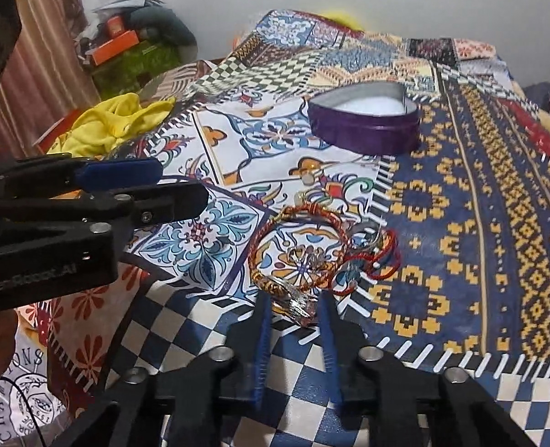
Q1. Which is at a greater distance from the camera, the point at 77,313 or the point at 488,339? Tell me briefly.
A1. That would be the point at 77,313.

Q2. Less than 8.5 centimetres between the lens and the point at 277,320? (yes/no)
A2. No.

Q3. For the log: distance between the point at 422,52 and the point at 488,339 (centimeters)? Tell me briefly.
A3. That's roughly 77.9 centimetres.

